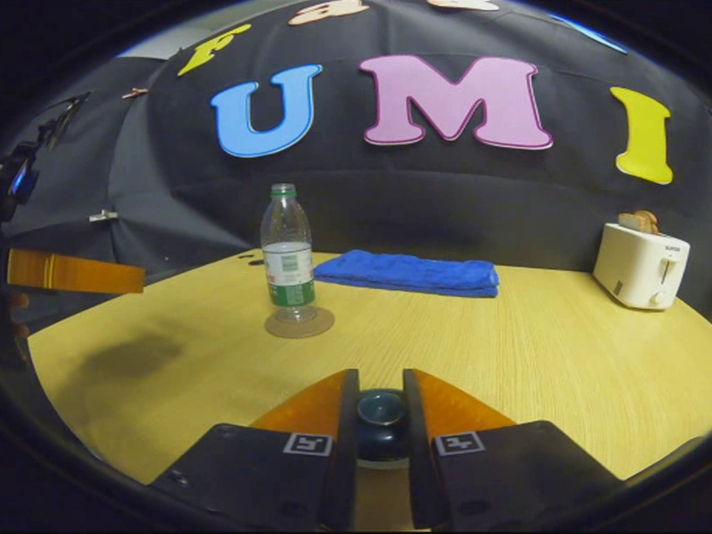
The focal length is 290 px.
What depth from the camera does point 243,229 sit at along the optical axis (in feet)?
2.735

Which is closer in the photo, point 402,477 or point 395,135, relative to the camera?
point 402,477

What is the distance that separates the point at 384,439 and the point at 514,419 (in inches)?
6.42

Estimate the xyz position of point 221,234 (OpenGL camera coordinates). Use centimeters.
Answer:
(-44.6, 13.2, -87.4)

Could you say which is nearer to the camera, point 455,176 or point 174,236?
point 455,176

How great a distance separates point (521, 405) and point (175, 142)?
1.150 metres

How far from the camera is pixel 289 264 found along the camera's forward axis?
0.378 meters

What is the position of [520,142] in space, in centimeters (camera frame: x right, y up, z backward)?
(32.0, 29.4, -45.5)

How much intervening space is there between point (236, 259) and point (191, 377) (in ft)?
1.914

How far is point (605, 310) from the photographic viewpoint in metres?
0.343

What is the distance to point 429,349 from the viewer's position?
314 millimetres

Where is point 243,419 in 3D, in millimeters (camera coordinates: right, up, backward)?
(-102, -149, -204)

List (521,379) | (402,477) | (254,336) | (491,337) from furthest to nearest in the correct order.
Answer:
1. (254,336)
2. (491,337)
3. (521,379)
4. (402,477)

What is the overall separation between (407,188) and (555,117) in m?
0.381

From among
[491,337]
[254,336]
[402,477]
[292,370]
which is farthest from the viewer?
[254,336]

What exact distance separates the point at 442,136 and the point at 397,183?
157 mm

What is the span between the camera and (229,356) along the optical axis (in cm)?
31.2

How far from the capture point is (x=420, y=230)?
64.6 cm

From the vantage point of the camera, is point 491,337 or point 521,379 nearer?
point 521,379

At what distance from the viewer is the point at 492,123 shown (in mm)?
461

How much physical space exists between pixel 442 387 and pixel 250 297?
1.512ft

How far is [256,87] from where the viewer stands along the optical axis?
58.8 cm

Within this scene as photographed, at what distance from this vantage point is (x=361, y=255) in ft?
2.218
